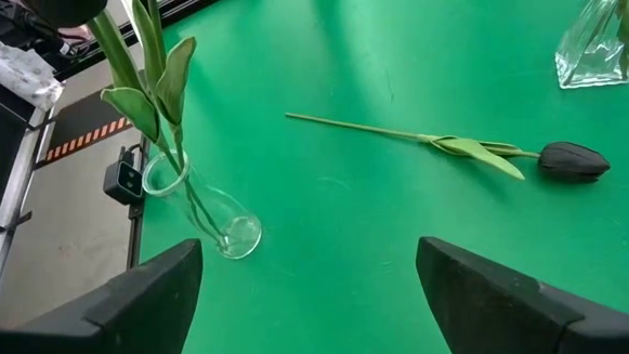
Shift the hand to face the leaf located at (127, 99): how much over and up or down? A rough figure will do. left: 8 centimetres / up: 4 centimetres
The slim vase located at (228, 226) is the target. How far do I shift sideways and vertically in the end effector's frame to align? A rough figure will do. left: 7 centimetres / down: 13 centimetres
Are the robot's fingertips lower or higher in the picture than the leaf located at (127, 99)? lower
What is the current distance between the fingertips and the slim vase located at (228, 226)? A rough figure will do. ~33 centimetres
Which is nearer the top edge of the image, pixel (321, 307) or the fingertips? the fingertips
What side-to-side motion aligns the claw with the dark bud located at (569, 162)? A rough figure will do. right: 24 centimetres
